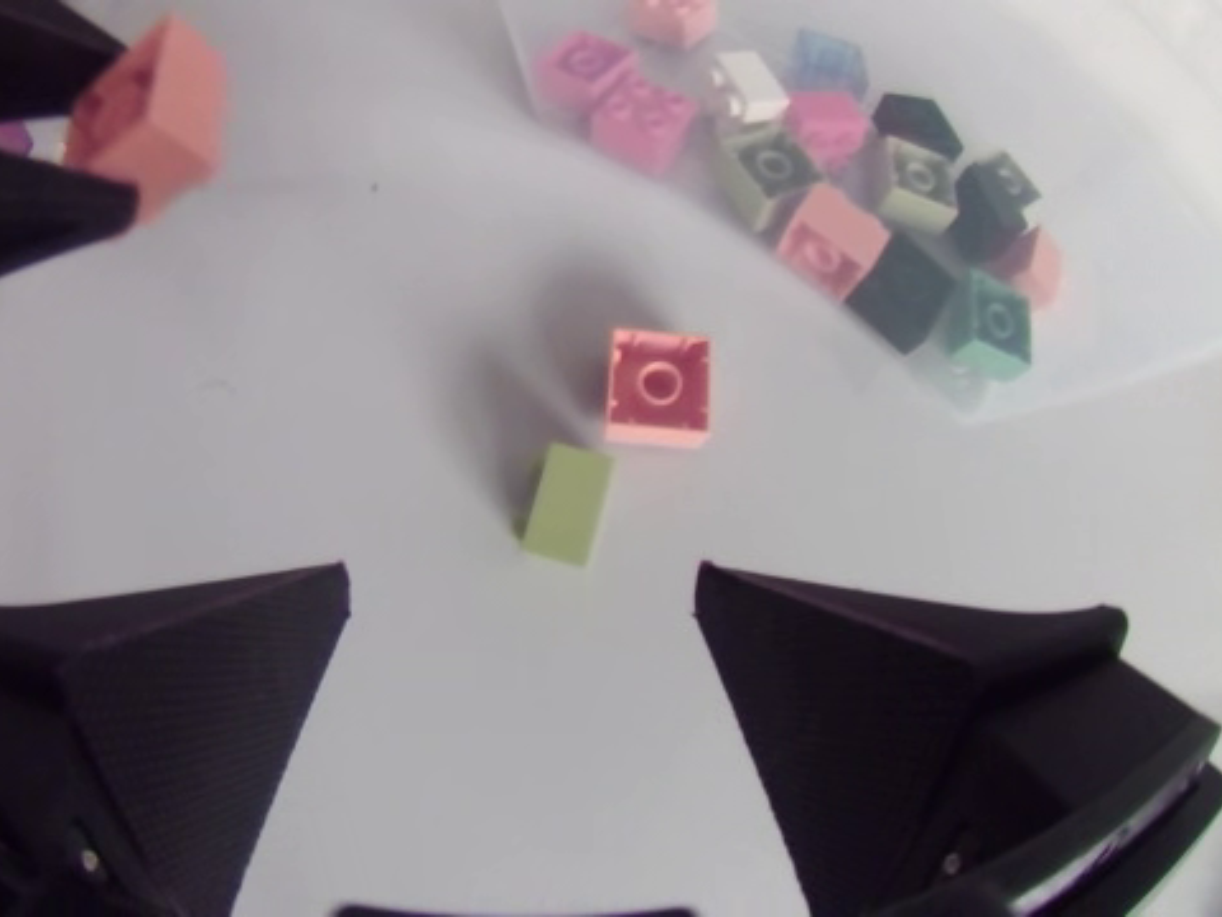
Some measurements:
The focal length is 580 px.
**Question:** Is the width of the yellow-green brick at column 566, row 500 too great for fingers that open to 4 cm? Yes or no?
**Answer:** no

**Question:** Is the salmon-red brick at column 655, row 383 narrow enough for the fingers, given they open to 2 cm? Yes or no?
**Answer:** no

